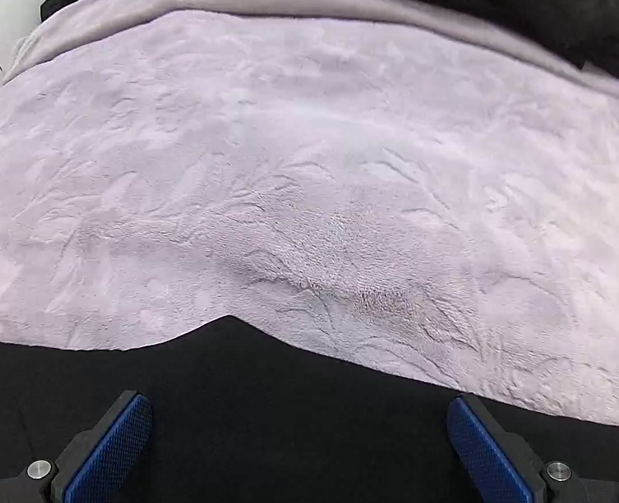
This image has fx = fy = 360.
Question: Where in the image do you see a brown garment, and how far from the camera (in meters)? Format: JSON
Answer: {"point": null, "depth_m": null}

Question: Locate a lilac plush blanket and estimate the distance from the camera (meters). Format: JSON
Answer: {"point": [293, 174], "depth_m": 0.17}

